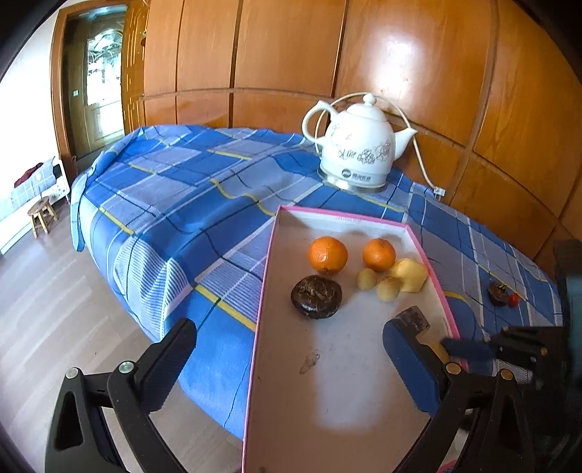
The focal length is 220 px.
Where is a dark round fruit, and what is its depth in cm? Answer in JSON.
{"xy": [316, 296], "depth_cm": 19.2}
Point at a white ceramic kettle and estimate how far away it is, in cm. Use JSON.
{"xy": [360, 145], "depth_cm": 35.9}
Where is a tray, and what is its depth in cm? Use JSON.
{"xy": [330, 403], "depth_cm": 14.4}
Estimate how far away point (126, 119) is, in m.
1.68
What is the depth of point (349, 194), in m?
0.40
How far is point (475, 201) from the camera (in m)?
0.44
